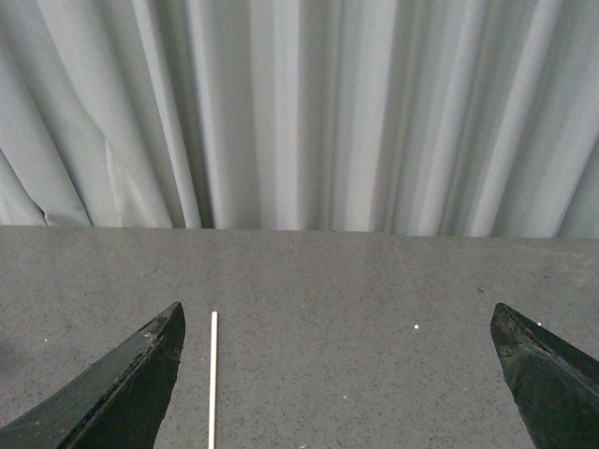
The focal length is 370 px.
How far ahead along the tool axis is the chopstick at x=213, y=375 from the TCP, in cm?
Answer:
20.2 cm
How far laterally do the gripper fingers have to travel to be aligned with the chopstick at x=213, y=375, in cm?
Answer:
10.5 cm left
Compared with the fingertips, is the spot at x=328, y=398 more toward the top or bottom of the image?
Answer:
bottom
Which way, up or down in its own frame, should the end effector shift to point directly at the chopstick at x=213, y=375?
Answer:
down
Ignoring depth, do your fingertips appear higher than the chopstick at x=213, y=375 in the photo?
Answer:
yes
